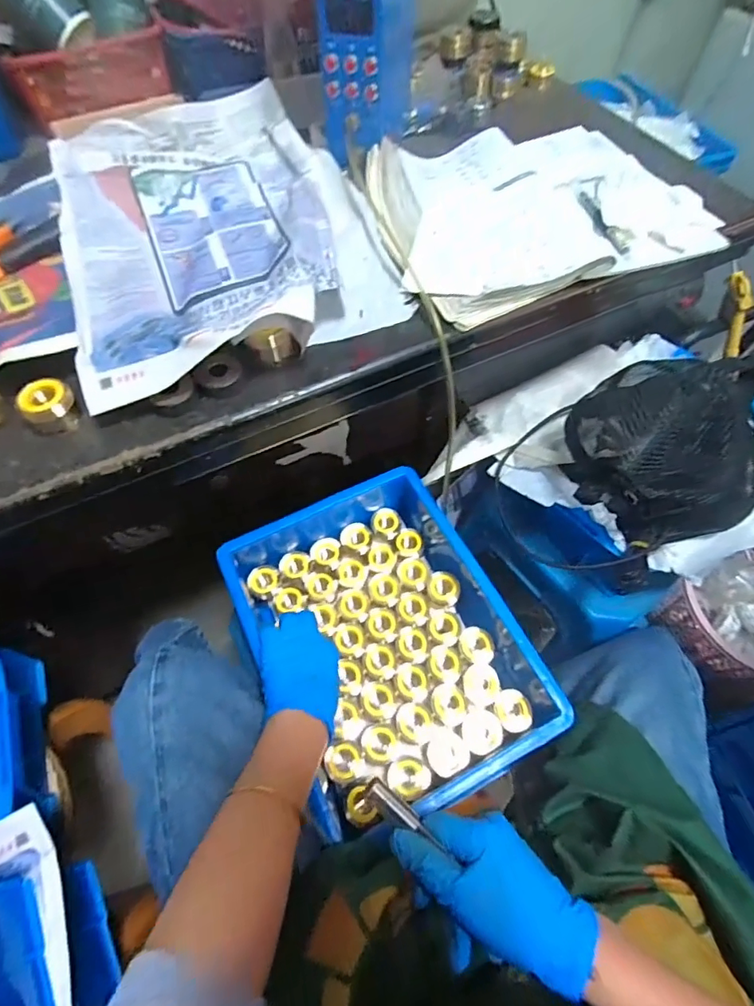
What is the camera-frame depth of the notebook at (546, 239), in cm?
52.7
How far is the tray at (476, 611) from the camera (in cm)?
55.5
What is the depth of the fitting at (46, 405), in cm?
39.1
